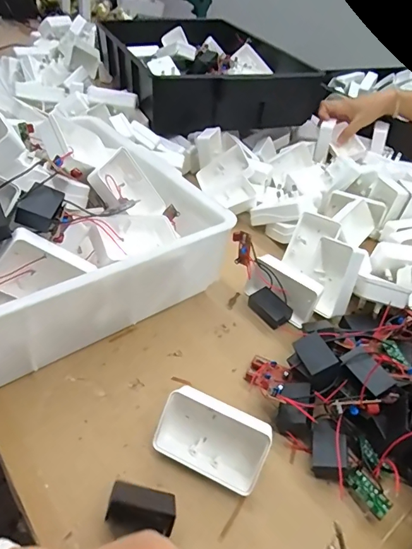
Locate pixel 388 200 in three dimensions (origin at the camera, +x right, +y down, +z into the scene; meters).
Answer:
(0.286, -0.115, 0.658)

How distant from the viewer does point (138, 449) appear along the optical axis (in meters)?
0.363

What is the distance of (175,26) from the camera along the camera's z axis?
3.369 ft

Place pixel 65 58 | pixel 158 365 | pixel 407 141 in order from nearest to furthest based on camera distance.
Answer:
pixel 158 365
pixel 407 141
pixel 65 58

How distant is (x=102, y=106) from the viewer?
762 millimetres

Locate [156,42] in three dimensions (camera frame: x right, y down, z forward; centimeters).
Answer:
(-12.2, -56.9, 103.2)

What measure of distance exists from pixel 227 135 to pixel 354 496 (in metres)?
0.620

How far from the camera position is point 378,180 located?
0.675m

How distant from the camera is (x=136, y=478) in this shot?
0.343m

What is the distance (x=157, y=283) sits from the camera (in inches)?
17.82

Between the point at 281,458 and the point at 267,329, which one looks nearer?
the point at 281,458

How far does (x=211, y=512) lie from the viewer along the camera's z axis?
1.095 feet

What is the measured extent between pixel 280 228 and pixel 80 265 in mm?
330

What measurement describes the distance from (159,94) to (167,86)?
1.8 cm

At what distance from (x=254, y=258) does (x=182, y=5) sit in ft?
5.969

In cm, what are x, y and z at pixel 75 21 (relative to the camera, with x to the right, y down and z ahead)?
(-35.5, -68.9, 114.6)

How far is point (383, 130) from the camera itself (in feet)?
2.845

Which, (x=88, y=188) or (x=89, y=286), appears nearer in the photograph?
(x=89, y=286)

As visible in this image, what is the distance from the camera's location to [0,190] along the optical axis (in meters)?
0.362

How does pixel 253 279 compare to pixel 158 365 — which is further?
pixel 253 279

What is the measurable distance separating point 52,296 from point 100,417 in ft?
0.396

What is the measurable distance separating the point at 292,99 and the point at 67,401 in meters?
0.674

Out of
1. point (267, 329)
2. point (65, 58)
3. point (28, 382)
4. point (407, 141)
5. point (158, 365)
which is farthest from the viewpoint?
point (65, 58)
